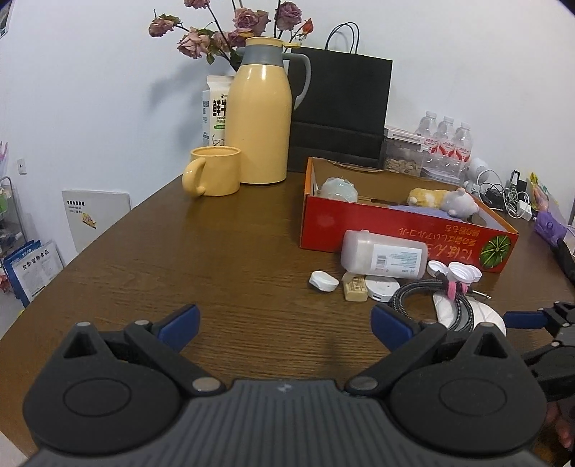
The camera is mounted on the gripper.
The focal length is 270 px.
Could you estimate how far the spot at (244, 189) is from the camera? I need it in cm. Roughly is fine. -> 51 centimetres
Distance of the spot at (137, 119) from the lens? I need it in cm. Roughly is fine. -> 74 centimetres
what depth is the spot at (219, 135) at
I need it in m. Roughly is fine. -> 0.57 metres
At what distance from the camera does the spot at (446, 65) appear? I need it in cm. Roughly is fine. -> 56 centimetres
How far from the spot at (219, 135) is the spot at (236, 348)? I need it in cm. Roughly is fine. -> 51 centimetres
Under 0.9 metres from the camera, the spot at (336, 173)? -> yes
